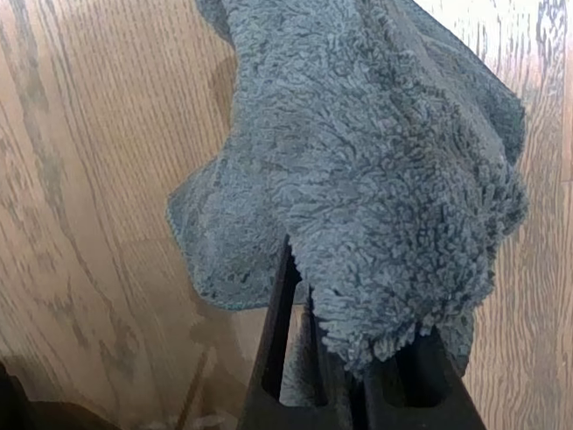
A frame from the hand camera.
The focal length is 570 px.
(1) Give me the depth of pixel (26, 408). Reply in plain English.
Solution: Roughly 21.3in.
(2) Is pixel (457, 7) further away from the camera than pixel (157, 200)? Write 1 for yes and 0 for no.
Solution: 0
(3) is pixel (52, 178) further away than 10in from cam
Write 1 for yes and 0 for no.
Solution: 1
